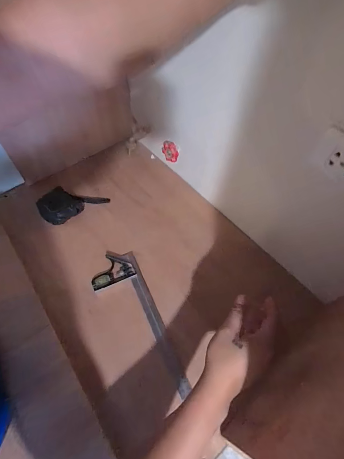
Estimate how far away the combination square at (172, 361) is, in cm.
54.3
